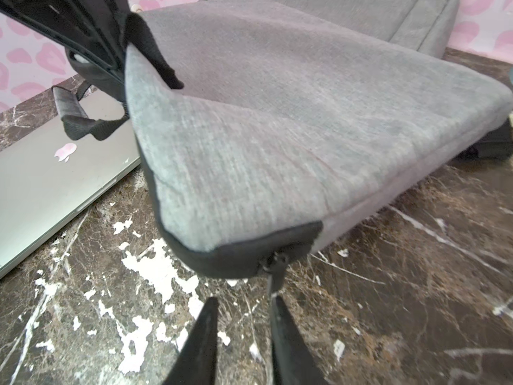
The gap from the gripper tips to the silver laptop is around 354 millimeters.
